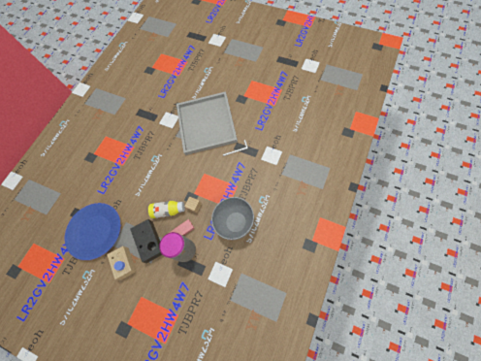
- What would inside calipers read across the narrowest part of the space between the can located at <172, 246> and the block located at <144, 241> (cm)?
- 2.7 centimetres
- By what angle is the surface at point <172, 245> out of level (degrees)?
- 0°
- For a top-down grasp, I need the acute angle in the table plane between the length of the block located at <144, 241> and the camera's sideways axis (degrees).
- 63°
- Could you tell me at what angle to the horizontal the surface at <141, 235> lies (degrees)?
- 0°
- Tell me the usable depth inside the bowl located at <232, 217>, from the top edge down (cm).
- 6.3 centimetres
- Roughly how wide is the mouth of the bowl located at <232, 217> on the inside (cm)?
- 11.7 centimetres
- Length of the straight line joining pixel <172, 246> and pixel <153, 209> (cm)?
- 17.4 centimetres
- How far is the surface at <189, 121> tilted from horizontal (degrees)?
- 0°
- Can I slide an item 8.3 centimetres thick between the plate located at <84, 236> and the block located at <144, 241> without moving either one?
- No
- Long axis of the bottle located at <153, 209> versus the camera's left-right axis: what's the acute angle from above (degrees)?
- 6°
